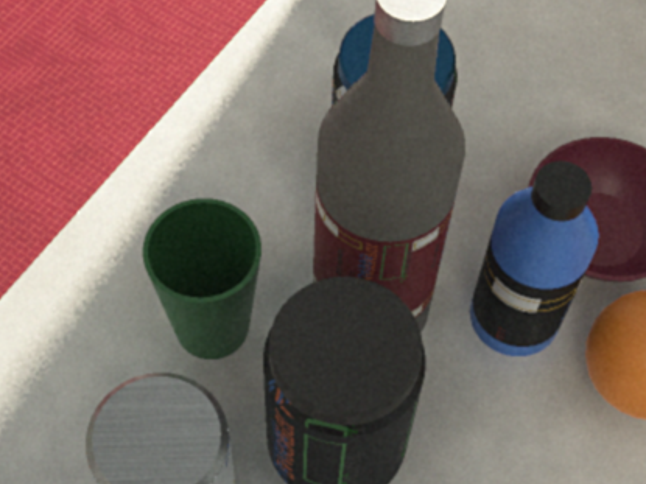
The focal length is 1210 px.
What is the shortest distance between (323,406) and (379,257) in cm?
9.5

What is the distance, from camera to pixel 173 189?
2.692 ft

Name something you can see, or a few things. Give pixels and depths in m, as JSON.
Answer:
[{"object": "bowl", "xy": [631, 207], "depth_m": 0.817}, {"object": "bottle", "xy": [534, 262], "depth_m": 0.667}]

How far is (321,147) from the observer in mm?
613

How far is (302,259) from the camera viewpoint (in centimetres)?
79.7

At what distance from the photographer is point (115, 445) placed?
617 mm

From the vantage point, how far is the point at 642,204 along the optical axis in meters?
0.814

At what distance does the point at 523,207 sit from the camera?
2.174 ft

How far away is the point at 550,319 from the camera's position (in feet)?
2.375

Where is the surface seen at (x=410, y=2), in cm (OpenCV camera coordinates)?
(3.7, -10.2, 51.7)

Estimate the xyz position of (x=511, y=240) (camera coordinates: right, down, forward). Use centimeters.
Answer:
(10.4, -0.1, 67.1)

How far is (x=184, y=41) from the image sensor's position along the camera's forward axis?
2053 mm
